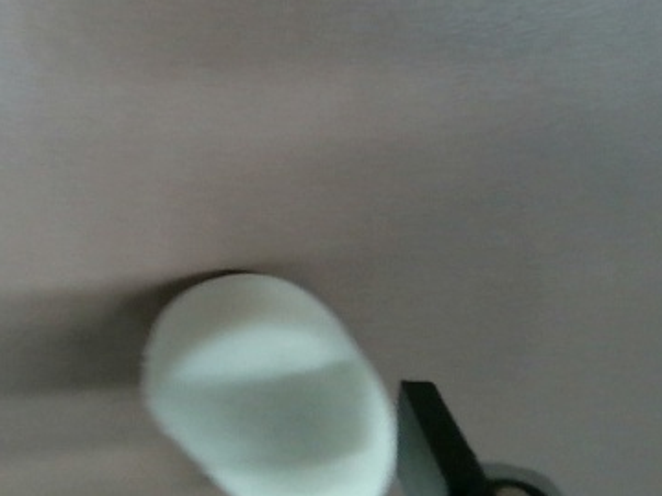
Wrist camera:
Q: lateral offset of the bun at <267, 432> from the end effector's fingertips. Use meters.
right: 0.017 meters

